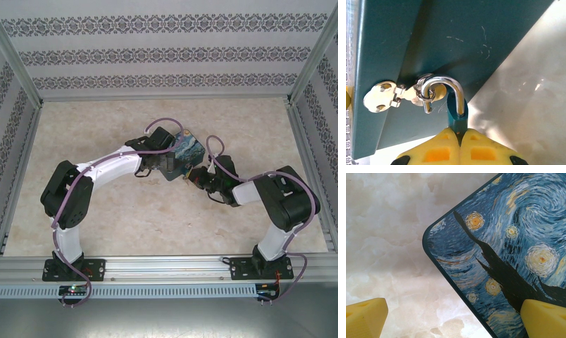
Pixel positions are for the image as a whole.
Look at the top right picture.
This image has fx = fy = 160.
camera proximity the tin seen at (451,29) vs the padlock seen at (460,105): the tin
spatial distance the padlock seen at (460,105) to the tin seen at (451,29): 0.038 m
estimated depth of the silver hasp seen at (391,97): 0.072 m
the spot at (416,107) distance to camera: 0.094 m
